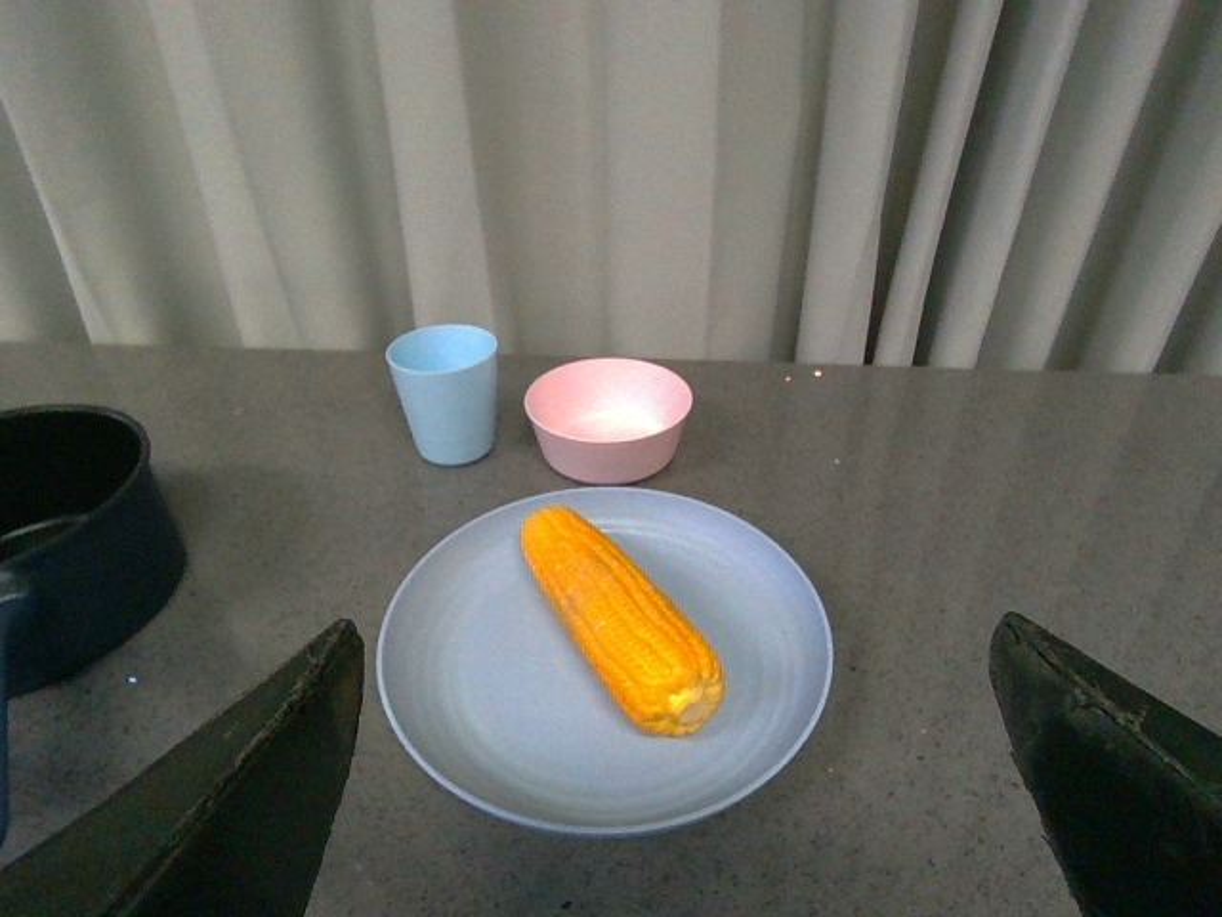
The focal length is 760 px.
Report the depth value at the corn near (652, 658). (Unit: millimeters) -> 340 mm
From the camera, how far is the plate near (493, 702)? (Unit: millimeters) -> 375 mm
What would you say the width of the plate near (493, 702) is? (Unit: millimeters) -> 219 mm
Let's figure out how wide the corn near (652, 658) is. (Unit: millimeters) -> 47 mm
